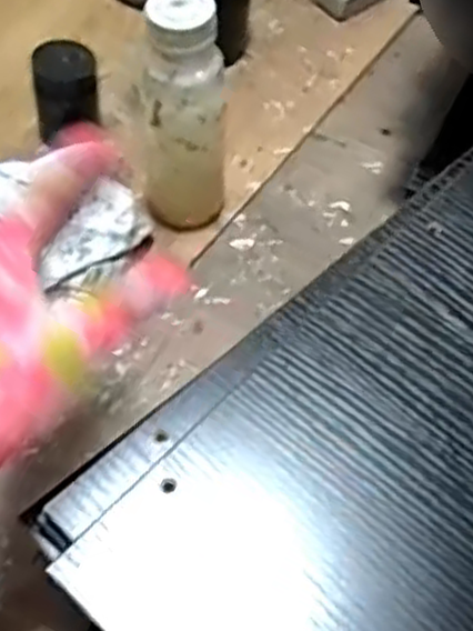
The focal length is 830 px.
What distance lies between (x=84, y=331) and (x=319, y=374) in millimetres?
116

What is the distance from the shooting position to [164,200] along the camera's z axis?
57.6 cm

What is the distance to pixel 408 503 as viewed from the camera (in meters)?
0.35

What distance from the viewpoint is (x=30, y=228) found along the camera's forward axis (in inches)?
13.16

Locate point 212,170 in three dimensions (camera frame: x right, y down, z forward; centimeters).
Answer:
(-1.6, -9.8, 57.0)

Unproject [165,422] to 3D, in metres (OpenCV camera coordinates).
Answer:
(-0.033, 0.050, 0.384)

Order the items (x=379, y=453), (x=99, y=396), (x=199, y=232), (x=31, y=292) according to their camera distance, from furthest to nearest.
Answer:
(x=199, y=232) > (x=99, y=396) > (x=379, y=453) > (x=31, y=292)

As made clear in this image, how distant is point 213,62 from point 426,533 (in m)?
0.31

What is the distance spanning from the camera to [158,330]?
56.1cm

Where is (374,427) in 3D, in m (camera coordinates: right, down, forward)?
(0.061, 0.050, 0.372)

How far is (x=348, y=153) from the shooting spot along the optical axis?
2.156 ft

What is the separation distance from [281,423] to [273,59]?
16.54 inches

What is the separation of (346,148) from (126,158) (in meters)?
0.17

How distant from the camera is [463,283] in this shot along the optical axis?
41.4 cm

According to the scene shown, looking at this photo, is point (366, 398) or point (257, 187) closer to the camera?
point (366, 398)

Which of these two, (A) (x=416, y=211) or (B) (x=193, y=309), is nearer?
(A) (x=416, y=211)

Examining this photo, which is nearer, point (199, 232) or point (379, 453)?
point (379, 453)

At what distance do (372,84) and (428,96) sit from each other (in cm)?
4.6

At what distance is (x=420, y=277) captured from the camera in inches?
16.27

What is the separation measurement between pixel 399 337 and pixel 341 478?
76mm

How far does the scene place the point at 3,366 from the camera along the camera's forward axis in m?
0.31

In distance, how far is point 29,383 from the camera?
313 millimetres

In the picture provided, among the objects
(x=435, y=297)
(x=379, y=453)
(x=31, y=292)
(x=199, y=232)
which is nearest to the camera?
(x=31, y=292)
